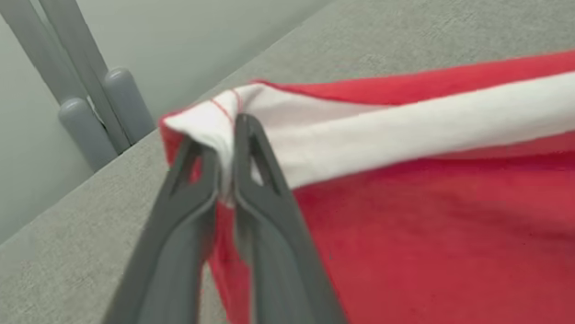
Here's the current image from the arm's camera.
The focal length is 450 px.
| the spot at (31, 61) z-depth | 451 mm. |
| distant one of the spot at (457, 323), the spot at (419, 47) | The spot at (419, 47). |
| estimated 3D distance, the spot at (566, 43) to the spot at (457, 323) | 229 mm. |
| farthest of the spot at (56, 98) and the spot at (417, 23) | The spot at (56, 98). |
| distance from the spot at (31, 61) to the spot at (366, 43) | 357 mm. |
